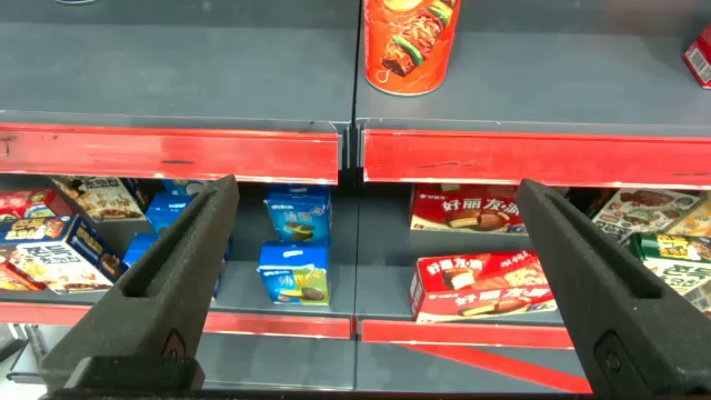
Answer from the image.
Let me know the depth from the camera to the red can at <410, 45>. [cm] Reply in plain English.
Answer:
Its depth is about 24.1 cm.
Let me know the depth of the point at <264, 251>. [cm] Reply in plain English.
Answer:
Its depth is about 48.0 cm.
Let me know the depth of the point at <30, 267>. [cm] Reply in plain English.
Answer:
Its depth is about 46.5 cm.
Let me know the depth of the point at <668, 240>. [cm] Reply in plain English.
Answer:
Its depth is about 47.3 cm.
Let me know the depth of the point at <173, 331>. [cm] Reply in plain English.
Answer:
Its depth is about 7.7 cm.
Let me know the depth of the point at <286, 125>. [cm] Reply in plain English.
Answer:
Its depth is about 26.5 cm.
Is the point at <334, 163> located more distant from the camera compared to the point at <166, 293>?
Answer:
yes
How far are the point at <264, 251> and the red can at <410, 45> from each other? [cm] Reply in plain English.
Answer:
Looks like 33.3 cm.
